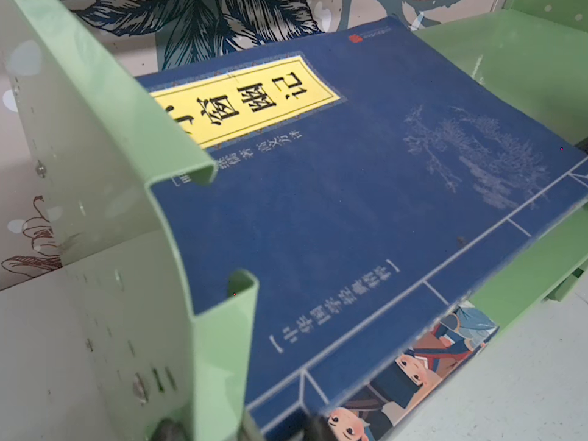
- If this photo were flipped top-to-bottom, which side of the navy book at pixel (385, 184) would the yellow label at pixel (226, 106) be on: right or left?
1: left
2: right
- 1
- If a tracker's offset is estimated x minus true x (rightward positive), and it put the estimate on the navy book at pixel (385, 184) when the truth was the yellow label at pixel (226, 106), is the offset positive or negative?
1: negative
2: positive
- 2
